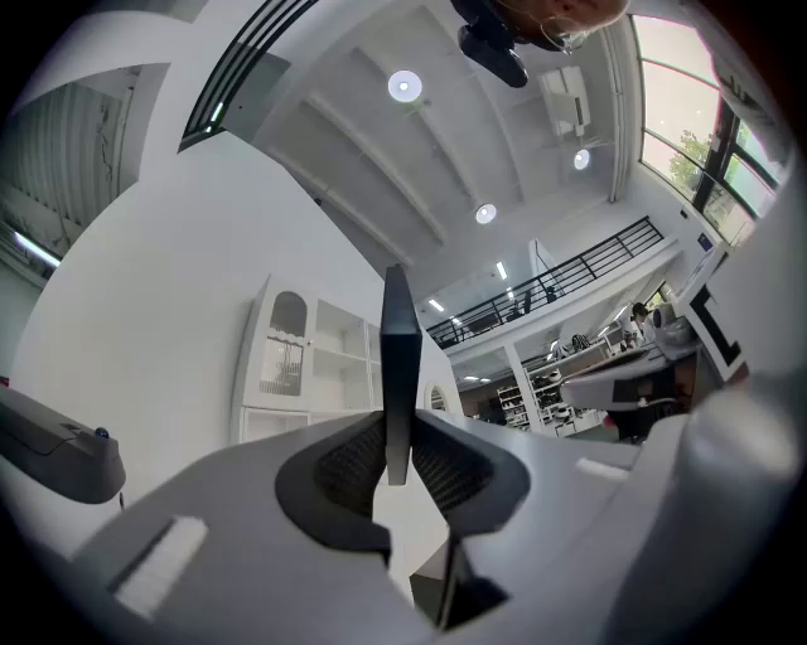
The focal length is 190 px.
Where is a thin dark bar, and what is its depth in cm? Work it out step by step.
Location: (399, 365)
Edges: (382, 375), (419, 375)
Span in pixels = 419 - 382 = 37 px
Physical span ≈ 1.7 cm
Depth = focal length · physical span / span in pixels = 190 · 1.7 / 37 = 8.7 cm
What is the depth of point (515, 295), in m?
4.72
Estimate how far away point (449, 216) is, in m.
4.42
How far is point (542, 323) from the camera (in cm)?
368.9
